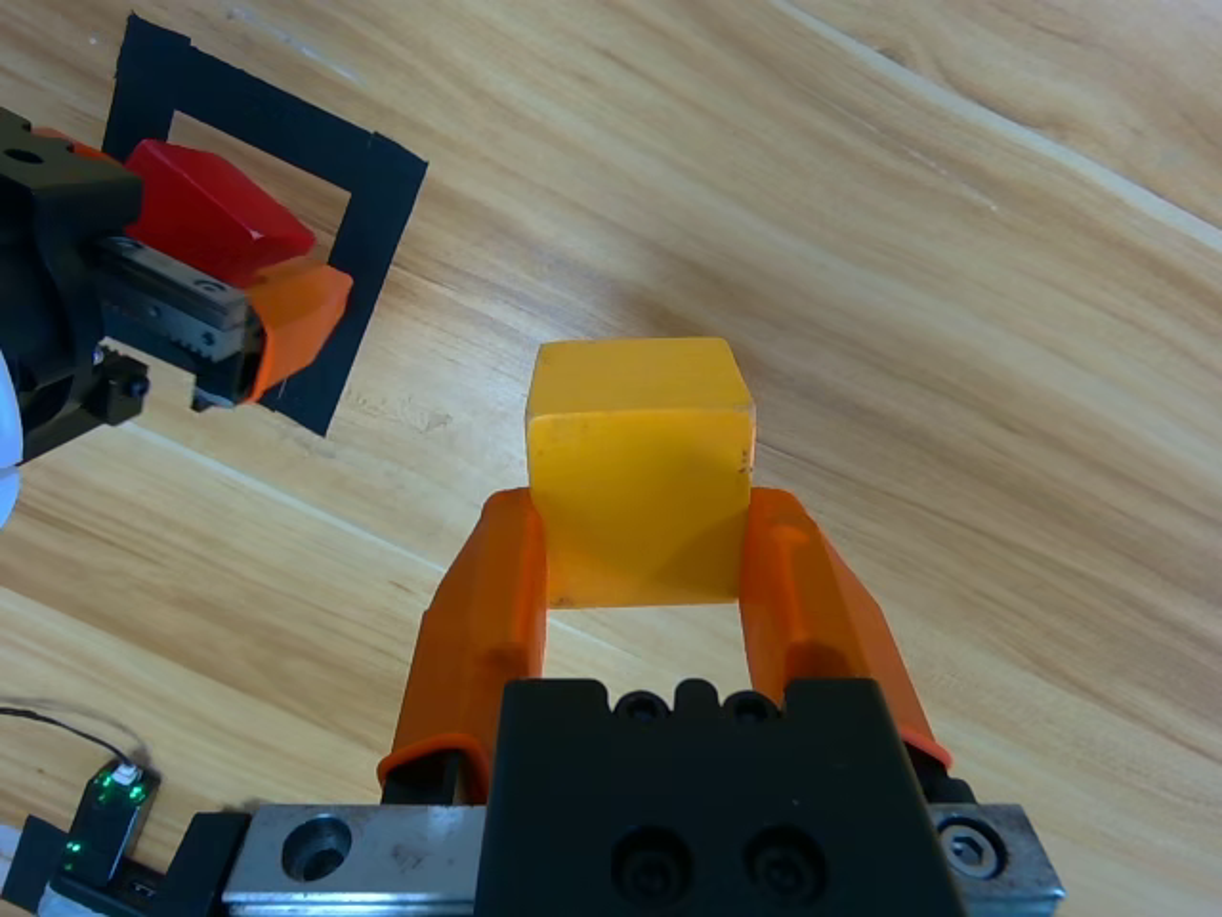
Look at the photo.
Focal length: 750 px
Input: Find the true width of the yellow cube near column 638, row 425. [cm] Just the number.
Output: 3.9
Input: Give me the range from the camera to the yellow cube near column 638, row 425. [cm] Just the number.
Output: 12.6
